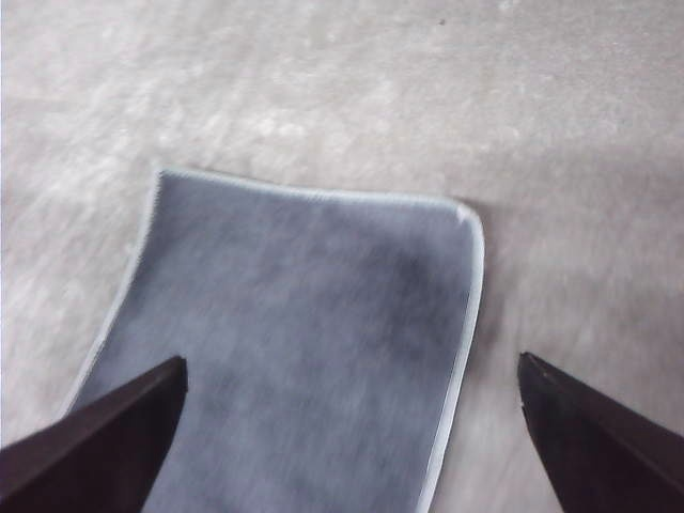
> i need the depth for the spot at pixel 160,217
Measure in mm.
About 355 millimeters
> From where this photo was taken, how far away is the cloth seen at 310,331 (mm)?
About 270 millimeters
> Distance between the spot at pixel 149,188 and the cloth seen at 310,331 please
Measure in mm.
About 204 millimeters
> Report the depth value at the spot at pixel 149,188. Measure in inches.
About 15.2 inches
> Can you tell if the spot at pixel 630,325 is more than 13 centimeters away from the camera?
Yes
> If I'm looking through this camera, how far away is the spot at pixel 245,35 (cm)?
About 40.3 centimeters
